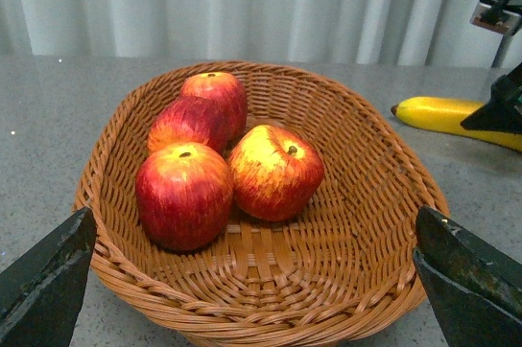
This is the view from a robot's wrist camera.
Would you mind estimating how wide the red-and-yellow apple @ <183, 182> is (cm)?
6.3 cm

